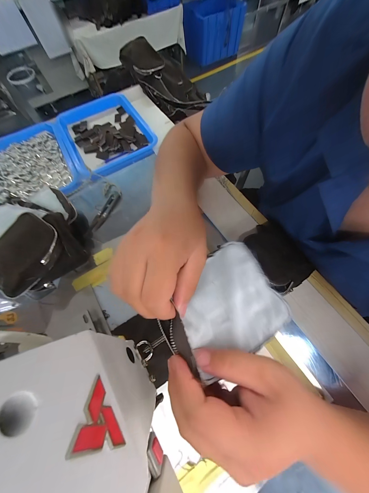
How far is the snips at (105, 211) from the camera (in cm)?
38.8
